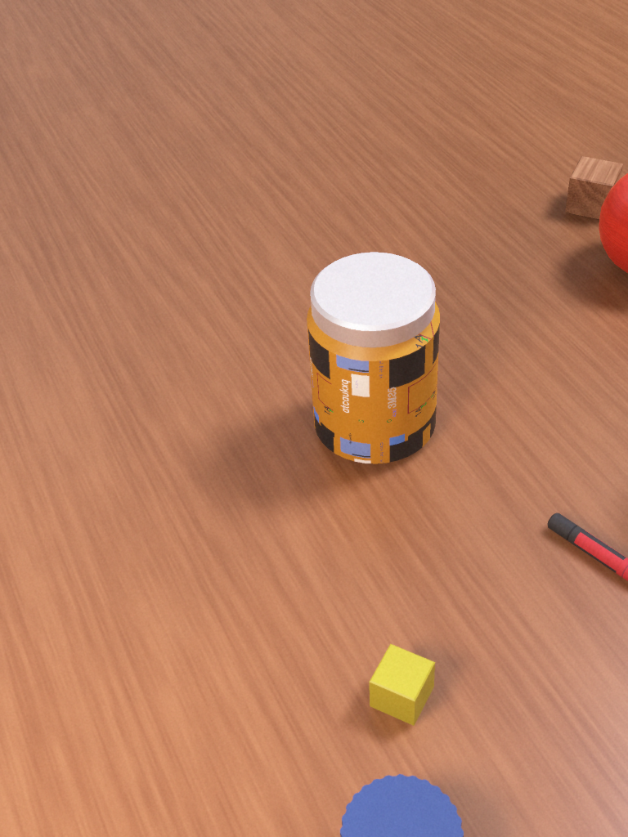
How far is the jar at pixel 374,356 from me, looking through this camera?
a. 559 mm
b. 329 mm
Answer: a
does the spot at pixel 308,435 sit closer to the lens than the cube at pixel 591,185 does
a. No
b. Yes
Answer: b
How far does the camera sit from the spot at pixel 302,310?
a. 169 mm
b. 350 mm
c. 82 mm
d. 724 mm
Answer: d
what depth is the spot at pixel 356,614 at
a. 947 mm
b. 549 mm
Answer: b
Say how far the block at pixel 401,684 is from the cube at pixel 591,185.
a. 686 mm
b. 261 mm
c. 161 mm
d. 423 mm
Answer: d
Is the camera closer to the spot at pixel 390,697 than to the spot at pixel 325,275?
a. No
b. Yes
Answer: b
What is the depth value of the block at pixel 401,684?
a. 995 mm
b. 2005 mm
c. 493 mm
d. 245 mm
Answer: c
